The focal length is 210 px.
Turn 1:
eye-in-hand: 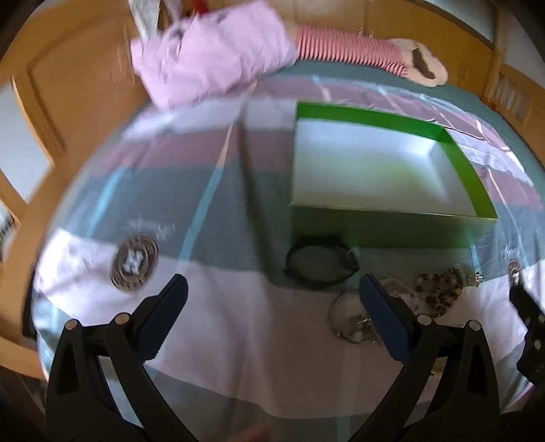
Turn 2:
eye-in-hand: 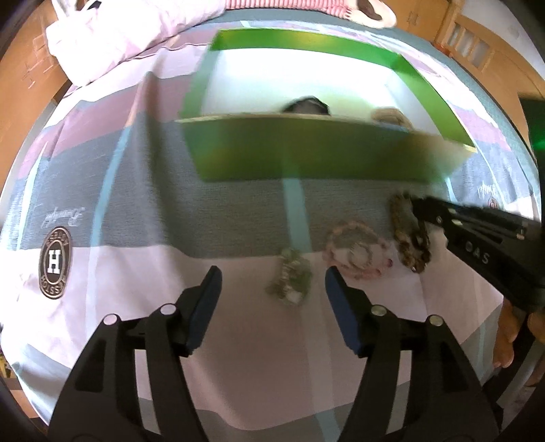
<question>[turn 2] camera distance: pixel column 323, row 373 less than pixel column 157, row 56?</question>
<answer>yep</answer>
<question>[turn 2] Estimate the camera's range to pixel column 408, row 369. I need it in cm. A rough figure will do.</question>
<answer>I'd estimate 11 cm.</answer>
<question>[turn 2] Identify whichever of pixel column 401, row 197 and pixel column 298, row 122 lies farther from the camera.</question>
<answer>Pixel column 401, row 197 is further away.</answer>
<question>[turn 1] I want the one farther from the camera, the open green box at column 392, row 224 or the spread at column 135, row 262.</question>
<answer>The spread is the farther one.</answer>
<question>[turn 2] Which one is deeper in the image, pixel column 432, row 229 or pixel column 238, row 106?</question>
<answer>Pixel column 238, row 106 is further.</answer>
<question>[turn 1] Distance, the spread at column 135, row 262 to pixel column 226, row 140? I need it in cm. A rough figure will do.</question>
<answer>About 25 cm, straight-line.</answer>
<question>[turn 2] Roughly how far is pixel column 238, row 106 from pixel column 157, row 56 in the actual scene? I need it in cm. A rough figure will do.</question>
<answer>Around 28 cm.</answer>
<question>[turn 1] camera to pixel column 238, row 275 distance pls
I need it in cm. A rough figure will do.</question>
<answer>I'd estimate 21 cm.</answer>
